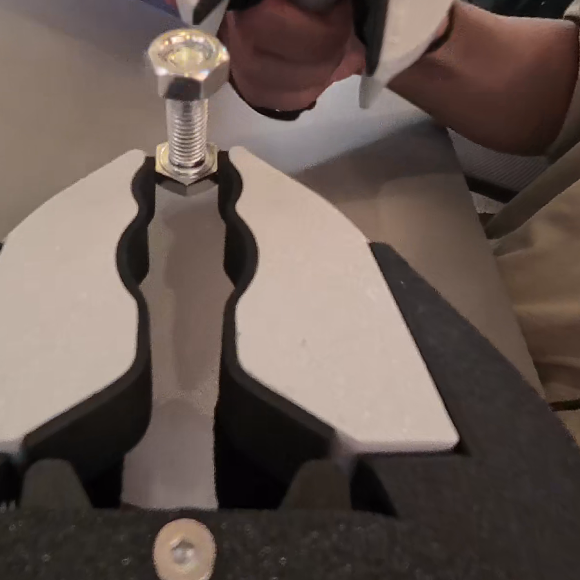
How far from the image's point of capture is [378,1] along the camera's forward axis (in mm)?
129

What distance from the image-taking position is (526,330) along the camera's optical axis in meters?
0.344

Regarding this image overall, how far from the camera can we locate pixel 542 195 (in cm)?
41.6

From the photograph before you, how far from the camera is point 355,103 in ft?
1.316

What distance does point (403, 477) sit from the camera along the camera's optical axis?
6.8cm

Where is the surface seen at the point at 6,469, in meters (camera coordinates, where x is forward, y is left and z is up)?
(0.061, 0.034, -0.020)

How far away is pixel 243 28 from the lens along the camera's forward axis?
218 millimetres

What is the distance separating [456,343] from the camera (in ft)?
0.275

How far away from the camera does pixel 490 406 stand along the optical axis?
77 mm

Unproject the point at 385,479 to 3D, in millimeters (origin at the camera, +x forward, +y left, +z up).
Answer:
(67, -9, -20)
